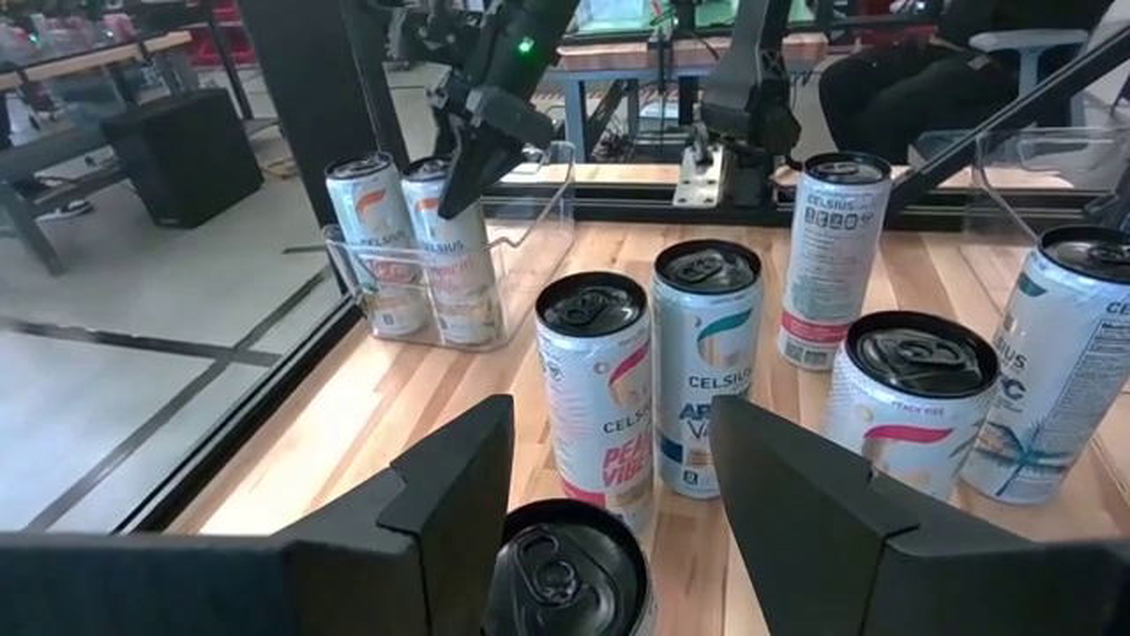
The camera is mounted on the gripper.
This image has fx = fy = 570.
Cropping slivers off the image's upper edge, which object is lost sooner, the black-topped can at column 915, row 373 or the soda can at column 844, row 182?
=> the soda can
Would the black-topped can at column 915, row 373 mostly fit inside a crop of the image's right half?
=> yes
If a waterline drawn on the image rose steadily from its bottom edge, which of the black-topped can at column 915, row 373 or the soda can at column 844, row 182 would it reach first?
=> the black-topped can
